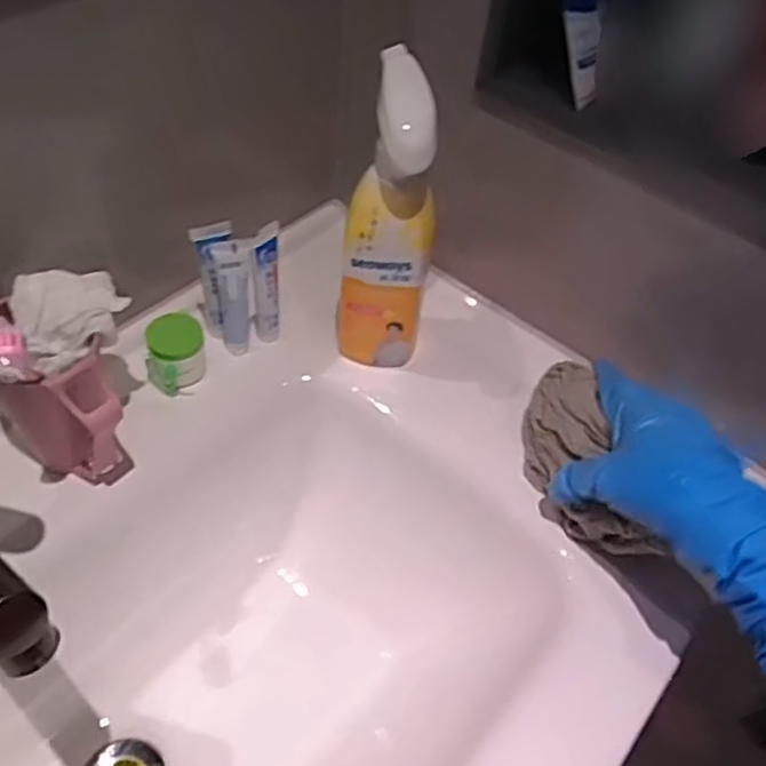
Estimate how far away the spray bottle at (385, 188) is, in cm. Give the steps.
Edges: (410, 51), (366, 365)
True size ≈ 24.0 cm
Apparent size = √((410 − 366)² + (365 − 51)²) = 317 px
Focal length ≈ 750 px
Depth = focal length × true size ÷ apparent size = 750 × 24.0 ÷ 317 = 56.8 cm
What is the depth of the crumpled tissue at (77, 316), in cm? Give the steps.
Edges: (8, 299), (132, 300)
True size ≈ 7.9 cm
Apparent size = √((132 − 8)² + (300 − 299)²) = 124 px
Depth = focal length × true size ÷ apparent size = 750 × 7.9 ÷ 124 = 47.8 cm
